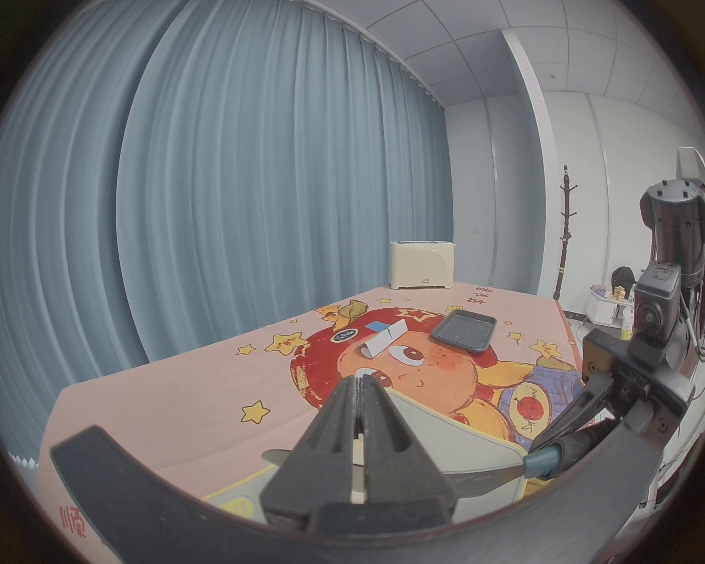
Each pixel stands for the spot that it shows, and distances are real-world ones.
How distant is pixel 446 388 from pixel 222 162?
1.052m

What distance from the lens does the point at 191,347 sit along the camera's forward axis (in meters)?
0.653

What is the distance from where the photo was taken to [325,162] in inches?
38.68

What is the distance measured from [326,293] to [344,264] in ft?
0.766

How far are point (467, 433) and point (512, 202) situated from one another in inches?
111.35

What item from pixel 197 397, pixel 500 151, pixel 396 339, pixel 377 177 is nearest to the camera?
pixel 197 397

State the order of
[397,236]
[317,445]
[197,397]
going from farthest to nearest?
1. [397,236]
2. [197,397]
3. [317,445]

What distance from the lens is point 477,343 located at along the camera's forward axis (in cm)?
30.2

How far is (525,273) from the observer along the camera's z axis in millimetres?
1910

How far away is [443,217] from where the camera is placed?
2.220 meters

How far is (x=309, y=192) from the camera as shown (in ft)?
3.220

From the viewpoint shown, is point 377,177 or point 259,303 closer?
point 259,303

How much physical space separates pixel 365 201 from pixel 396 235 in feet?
1.476

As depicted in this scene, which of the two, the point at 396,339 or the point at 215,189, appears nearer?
the point at 396,339

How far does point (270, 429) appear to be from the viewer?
6.78 inches

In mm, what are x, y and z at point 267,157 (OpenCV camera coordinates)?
(-398, -604, 776)

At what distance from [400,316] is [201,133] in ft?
3.491

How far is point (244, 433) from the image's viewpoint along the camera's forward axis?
16.1 cm

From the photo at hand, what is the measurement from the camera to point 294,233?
0.953 meters

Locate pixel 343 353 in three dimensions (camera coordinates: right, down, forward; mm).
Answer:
(-13, 123, 319)

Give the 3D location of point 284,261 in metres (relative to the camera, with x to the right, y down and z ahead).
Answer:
(-0.342, -0.106, 0.951)

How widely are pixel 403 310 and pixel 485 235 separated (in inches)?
98.79

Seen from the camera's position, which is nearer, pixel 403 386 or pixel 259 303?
pixel 403 386
